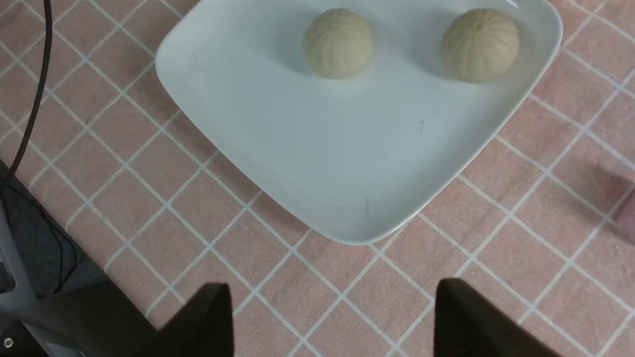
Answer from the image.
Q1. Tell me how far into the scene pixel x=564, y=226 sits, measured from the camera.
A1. Maybe 14.9 in.

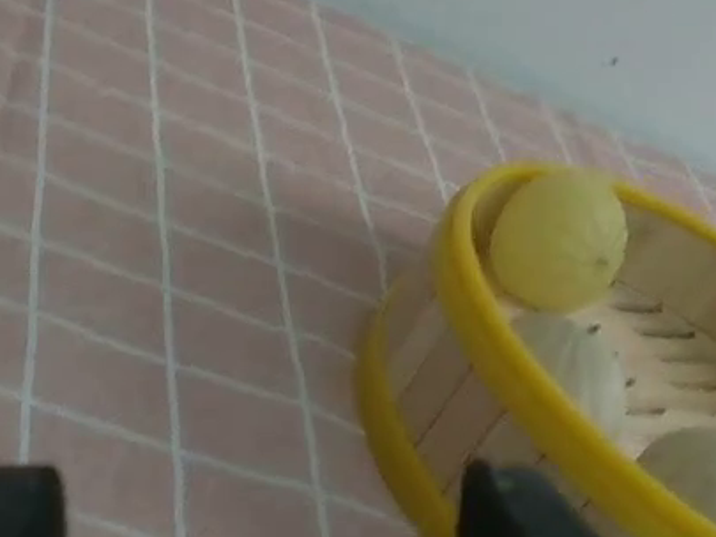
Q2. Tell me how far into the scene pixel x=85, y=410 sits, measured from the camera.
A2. Maybe 17.9 in.

